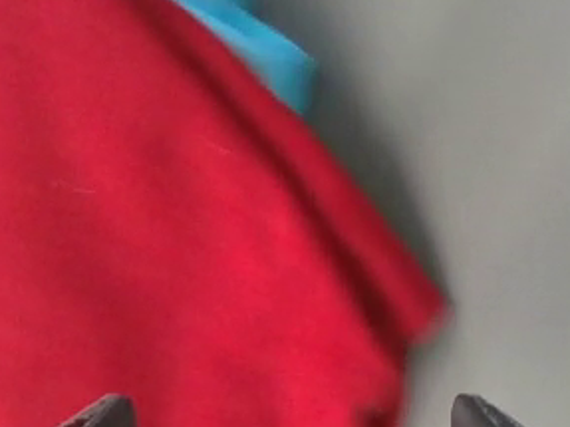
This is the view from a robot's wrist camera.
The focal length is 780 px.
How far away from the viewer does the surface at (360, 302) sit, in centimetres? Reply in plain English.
The surface at (360, 302) lies at roughly 20.2 centimetres from the camera.
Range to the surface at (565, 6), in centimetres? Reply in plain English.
In camera coordinates, the surface at (565, 6) has a depth of 17.6 centimetres.
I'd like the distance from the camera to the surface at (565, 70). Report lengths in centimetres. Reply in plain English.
The z-distance from the camera to the surface at (565, 70) is 17.7 centimetres.
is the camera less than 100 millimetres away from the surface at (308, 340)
no
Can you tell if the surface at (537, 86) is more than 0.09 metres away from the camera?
yes
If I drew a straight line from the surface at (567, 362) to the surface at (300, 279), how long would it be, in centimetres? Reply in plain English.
The surface at (300, 279) lies at a distance from the surface at (567, 362) of about 6.9 centimetres.
